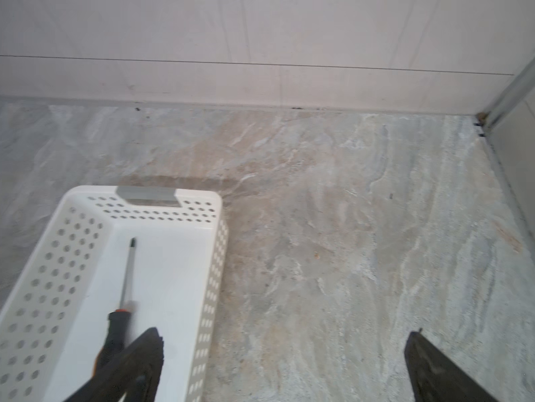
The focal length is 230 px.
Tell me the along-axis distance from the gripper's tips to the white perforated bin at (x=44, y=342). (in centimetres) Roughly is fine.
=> 12 centimeters.
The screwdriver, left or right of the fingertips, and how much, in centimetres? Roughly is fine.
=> 23 centimeters left.
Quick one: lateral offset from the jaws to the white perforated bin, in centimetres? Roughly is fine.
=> 30 centimeters left.
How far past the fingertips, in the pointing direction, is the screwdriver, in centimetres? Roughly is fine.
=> 15 centimeters.
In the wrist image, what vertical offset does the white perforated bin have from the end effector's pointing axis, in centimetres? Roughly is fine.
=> 17 centimeters down.
